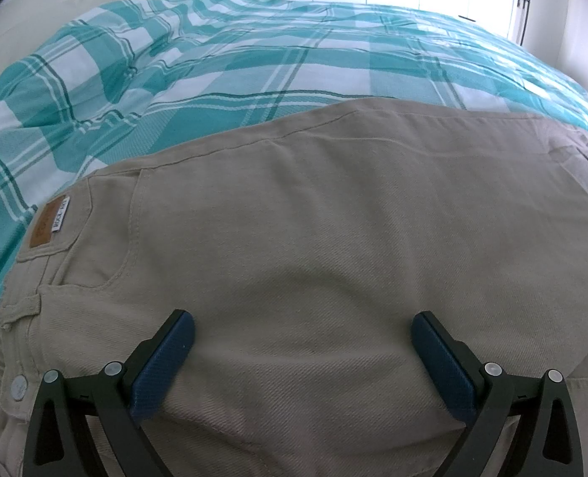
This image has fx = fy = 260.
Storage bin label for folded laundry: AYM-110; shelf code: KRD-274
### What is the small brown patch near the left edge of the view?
It's a brown label with a small white tag beside it, sewn onto the grey-brown garment.

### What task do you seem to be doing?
Handling clothing on a bed, perhaps folding it

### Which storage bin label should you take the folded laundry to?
AYM-110

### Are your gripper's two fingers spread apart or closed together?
Spread apart

### Estimate depth: the spot at pixel (266, 458). Measure in cm.
6 centimetres.

